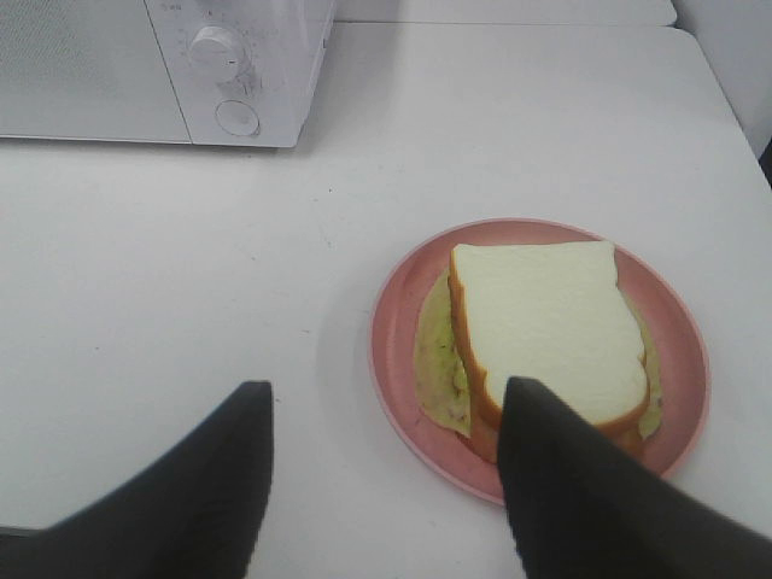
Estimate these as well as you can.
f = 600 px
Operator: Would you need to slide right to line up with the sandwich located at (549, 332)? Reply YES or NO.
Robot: YES
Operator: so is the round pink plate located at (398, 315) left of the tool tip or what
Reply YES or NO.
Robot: NO
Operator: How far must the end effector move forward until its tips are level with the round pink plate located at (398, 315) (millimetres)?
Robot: 273 millimetres
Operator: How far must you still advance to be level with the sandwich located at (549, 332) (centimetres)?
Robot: 21.3 centimetres
